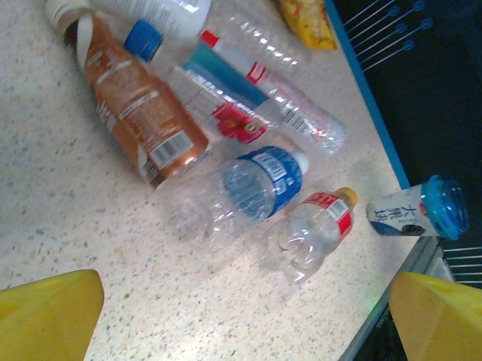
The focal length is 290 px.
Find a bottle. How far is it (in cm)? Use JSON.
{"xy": [300, 240], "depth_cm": 26.9}
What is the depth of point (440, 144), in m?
0.573
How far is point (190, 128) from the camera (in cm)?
21.4
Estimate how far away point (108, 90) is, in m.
0.204
